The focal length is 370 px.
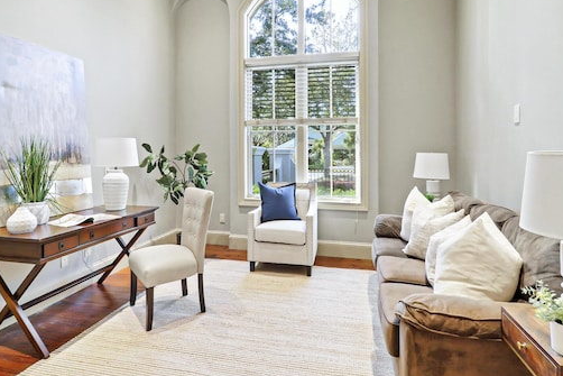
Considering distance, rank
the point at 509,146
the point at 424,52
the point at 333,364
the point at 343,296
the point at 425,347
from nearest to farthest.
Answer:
the point at 425,347 < the point at 333,364 < the point at 509,146 < the point at 343,296 < the point at 424,52

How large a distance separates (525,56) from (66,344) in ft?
11.6

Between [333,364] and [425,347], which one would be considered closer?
[425,347]

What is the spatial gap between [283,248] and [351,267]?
0.84 metres

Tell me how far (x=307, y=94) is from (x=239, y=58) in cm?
100

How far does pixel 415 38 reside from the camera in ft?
13.8

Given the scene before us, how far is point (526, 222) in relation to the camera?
1255 millimetres

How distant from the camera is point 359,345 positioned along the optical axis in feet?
8.04

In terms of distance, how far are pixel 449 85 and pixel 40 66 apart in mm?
4081

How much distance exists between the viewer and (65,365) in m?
2.13

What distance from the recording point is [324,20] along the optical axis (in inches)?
176

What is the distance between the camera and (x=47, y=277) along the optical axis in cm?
298

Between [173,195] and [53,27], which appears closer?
[53,27]

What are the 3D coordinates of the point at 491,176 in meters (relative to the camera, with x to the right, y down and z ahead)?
(1.74, -0.10, 3.12)

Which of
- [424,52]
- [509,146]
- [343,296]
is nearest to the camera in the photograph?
[509,146]

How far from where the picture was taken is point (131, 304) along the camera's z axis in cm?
296

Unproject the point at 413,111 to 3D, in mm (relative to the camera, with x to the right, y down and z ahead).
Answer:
(1527, -894, 4286)

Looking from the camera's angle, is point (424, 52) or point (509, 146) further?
point (424, 52)

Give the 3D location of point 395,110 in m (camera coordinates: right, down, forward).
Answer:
(1.33, -0.92, 4.33)

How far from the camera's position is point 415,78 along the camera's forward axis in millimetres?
4246

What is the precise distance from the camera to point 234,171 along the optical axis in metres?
4.73

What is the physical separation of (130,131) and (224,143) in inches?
49.0

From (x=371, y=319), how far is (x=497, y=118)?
6.11ft
